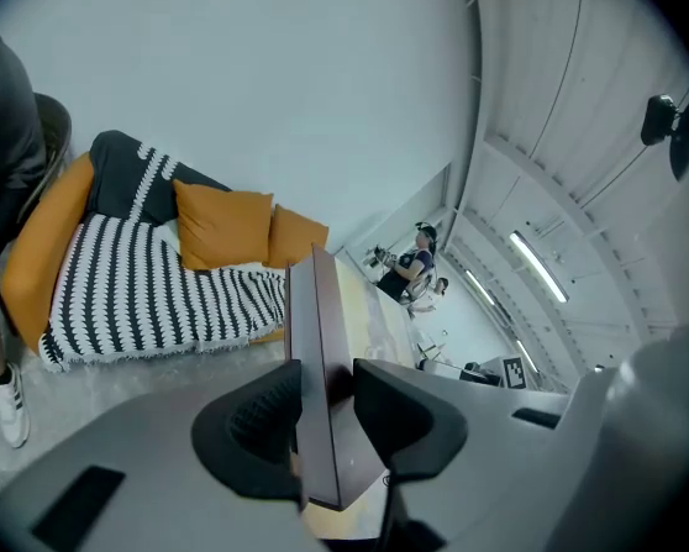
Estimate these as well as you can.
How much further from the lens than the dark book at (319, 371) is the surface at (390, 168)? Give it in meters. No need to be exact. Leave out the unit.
1.4
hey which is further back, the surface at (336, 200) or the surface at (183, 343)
surface at (336, 200)
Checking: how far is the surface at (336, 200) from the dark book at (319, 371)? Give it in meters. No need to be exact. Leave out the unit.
1.4
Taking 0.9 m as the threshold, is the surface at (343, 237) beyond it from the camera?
Yes.
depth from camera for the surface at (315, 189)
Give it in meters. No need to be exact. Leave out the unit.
1.2
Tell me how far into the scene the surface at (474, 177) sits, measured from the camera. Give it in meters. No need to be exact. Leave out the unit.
2.2
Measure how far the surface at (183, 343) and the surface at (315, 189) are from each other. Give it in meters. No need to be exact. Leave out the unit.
1.1
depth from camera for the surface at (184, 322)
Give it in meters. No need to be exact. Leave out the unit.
0.5
